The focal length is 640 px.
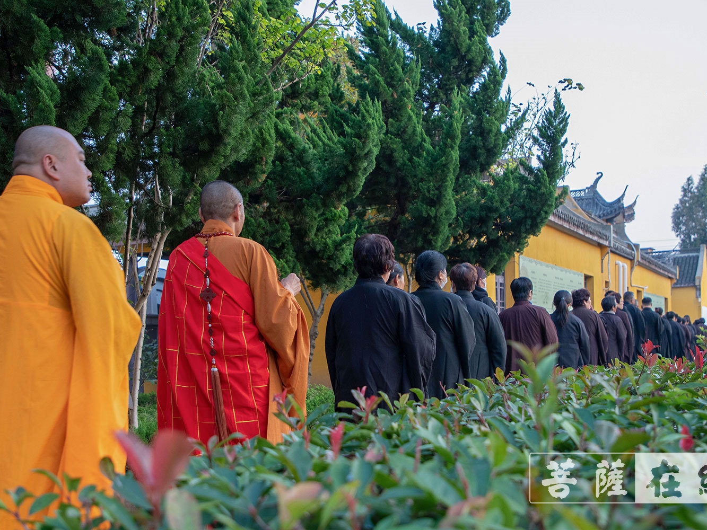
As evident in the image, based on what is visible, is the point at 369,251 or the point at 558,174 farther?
the point at 558,174

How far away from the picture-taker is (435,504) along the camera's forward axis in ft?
2.95

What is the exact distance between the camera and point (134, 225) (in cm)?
462

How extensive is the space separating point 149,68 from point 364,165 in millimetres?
2121

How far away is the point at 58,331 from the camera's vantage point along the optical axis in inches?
78.3

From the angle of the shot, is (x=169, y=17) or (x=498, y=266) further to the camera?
(x=498, y=266)

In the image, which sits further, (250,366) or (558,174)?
(558,174)

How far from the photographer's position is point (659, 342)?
1260 centimetres

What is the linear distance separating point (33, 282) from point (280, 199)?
12.5 feet

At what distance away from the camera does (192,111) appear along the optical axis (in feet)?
13.9

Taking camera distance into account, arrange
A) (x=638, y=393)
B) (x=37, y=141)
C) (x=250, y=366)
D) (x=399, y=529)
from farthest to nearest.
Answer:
1. (x=250, y=366)
2. (x=37, y=141)
3. (x=638, y=393)
4. (x=399, y=529)

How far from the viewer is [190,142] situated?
4218 millimetres

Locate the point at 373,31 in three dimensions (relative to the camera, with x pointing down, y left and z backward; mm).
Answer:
(-2861, -246, -7841)

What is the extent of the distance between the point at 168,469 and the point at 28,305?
4.57ft

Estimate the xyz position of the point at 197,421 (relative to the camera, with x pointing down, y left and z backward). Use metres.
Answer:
(0.76, 0.76, -3.12)

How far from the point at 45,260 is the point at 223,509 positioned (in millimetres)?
1352

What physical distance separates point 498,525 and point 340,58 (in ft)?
29.3

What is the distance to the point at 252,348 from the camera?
3149 millimetres

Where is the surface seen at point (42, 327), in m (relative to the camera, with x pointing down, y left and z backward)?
(0.19, 0.96, -1.96)

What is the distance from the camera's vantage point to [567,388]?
181 centimetres

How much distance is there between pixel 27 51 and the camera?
3686mm

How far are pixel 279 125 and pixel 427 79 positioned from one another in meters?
3.77

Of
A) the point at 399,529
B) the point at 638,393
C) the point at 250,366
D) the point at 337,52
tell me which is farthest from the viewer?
the point at 337,52
